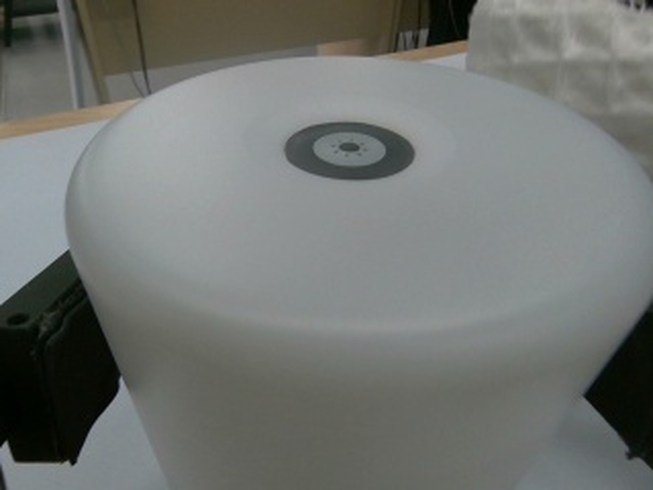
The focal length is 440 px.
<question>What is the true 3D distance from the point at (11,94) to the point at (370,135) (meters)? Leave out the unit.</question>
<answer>2.527</answer>
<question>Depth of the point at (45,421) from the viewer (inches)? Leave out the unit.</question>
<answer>2.6</answer>
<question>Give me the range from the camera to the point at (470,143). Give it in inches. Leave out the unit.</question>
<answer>2.7</answer>
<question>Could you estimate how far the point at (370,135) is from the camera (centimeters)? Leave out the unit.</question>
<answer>7.0</answer>
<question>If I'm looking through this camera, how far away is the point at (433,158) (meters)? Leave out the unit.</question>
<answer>0.066</answer>
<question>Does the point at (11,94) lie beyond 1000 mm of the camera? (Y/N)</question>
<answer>Y</answer>
